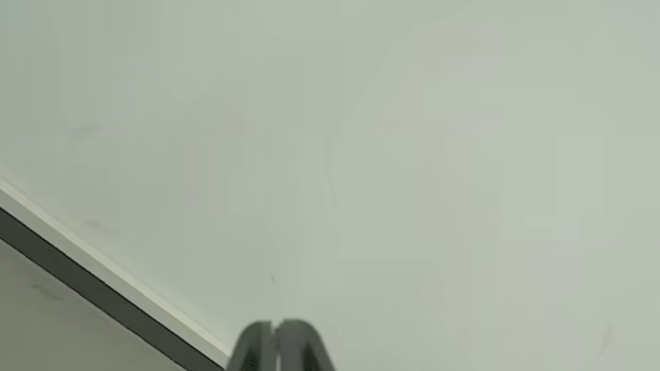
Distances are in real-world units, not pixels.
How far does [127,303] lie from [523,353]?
51.5 cm

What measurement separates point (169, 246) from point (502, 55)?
416 millimetres

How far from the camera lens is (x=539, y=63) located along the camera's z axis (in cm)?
63.4

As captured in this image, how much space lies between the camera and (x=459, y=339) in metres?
0.771

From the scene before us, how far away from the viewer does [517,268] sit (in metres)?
0.728

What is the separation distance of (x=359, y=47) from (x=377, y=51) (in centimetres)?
1.8

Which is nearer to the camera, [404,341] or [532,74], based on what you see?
[532,74]

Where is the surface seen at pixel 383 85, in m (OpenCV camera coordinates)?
(0.053, -0.097, 0.640)

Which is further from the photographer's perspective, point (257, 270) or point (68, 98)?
point (257, 270)

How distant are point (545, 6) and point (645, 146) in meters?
0.186

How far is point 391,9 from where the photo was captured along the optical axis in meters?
0.611

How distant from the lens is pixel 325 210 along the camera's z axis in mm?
696

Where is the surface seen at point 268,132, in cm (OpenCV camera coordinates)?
(-6.5, -5.5, 65.9)

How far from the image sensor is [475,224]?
2.308 feet

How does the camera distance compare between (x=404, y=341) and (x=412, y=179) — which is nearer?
(x=412, y=179)

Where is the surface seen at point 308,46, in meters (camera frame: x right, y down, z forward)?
(-0.022, -0.134, 0.622)

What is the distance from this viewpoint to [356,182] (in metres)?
0.682

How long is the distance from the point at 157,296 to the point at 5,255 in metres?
0.192

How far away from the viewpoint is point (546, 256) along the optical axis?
72.1cm

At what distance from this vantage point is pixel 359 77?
63.6 centimetres

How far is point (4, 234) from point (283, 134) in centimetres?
36.7
